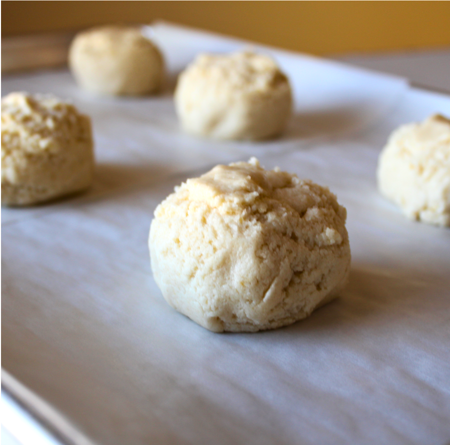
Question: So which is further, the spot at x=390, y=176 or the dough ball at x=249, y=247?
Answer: The spot at x=390, y=176.

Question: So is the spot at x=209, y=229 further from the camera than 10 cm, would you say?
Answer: Yes.

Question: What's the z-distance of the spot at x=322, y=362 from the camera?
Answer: 21.5 cm.

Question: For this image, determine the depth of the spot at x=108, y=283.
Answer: 24.6 cm.

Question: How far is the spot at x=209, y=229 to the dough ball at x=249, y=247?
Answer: 1.2 cm.

